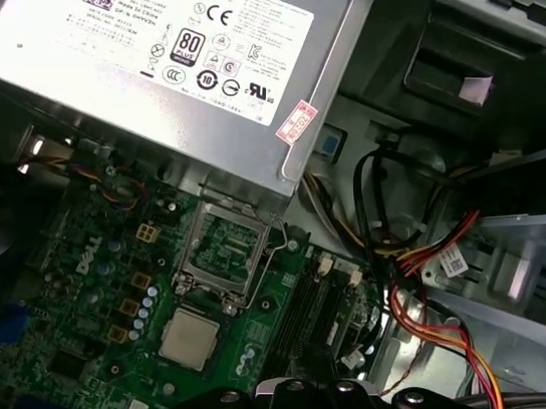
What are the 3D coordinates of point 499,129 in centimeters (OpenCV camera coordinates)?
(13.2, -4.4, 22.4)

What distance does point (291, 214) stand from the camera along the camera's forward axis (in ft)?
0.925

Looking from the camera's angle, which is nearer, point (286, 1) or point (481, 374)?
point (286, 1)

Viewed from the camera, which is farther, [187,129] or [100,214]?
[100,214]

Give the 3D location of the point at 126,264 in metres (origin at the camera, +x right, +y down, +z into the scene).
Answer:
(-0.097, 0.040, 0.269)

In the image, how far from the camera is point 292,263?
270mm

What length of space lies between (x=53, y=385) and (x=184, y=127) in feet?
0.737

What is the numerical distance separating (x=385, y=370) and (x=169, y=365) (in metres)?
0.147

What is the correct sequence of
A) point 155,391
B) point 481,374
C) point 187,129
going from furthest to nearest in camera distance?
point 155,391 > point 481,374 > point 187,129

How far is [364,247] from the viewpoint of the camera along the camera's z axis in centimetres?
26.1

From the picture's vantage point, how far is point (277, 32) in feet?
0.441

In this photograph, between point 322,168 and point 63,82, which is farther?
point 322,168

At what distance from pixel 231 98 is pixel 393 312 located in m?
0.173

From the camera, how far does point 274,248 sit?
0.270 metres

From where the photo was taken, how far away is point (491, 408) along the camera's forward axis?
18.6 cm

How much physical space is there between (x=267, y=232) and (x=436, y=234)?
11.9 cm

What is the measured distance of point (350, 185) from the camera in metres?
0.285

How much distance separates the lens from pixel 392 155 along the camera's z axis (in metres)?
0.281

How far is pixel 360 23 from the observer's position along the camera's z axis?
134 millimetres

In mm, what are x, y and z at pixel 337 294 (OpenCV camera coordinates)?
(43, 60, 263)

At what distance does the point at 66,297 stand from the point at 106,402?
0.242 ft

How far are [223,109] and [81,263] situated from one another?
0.190 metres

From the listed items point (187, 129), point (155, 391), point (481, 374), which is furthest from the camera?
point (155, 391)
